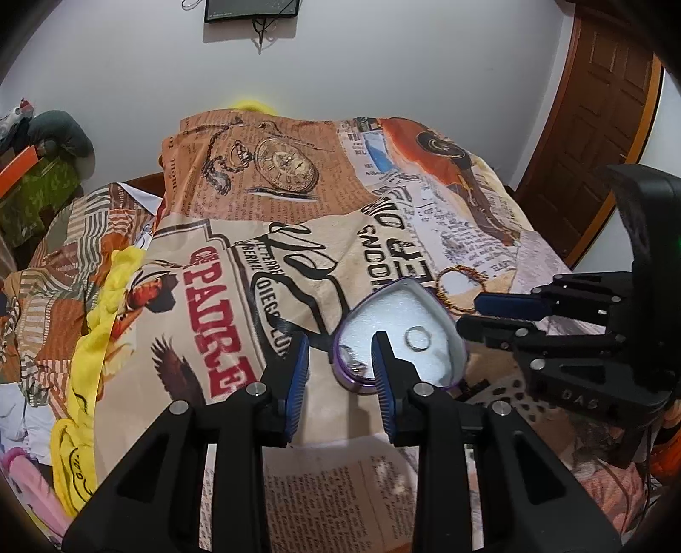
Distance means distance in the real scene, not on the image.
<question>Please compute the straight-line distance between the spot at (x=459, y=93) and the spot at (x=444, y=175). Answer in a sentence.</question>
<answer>It's about 1.174 m.</answer>
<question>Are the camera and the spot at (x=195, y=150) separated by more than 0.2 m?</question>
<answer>Yes.</answer>
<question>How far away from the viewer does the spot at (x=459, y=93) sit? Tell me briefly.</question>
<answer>About 1.180 m from the camera.</answer>
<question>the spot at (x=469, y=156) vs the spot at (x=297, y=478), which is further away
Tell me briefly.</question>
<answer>The spot at (x=469, y=156), I'd say.</answer>
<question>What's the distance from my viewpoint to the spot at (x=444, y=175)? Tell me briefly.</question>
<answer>About 0.544 m from the camera.</answer>
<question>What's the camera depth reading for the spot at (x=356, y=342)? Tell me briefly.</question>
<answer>Somewhere near 0.192 m.</answer>
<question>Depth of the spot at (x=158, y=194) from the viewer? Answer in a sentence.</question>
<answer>That's 0.607 m.</answer>
